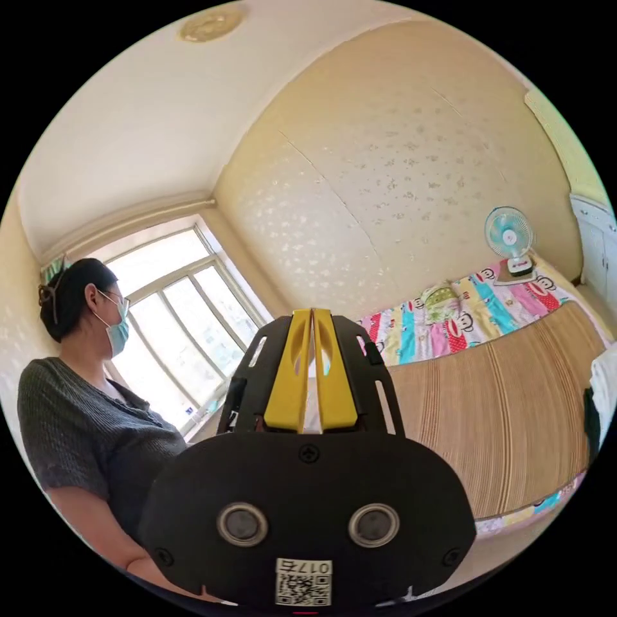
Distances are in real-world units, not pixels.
Query: Any idea how far pixel column 166, row 238 is from pixel column 357, row 194?
Result: Around 2.40 m.
Query: From the camera's point of view, is pixel column 194, row 234 more than 4.5 m away?
Result: No.
Query: Find the distance between pixel column 227, row 251 and the camera.
Result: Around 2.17 m.
Query: Kindly provide the distance between pixel column 227, row 251 and pixel column 463, row 378.
Result: Around 2.59 m.
Query: please estimate depth for pixel column 463, row 378
Result: Around 0.58 m.
Query: how far away is pixel column 342, row 206 from the camera in this shot
Result: Around 1.42 m.
Query: In the actual world, pixel column 356, row 267 is how far from pixel column 342, row 206?
Result: Around 0.58 m.
